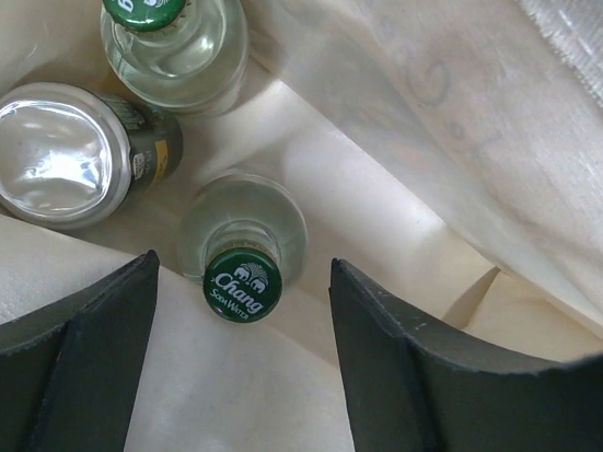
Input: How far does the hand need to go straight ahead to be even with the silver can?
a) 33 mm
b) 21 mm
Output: a
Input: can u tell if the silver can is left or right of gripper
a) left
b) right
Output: a
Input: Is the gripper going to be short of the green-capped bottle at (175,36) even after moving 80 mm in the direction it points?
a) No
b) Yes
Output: a
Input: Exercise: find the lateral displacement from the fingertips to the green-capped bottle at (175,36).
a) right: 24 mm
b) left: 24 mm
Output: b
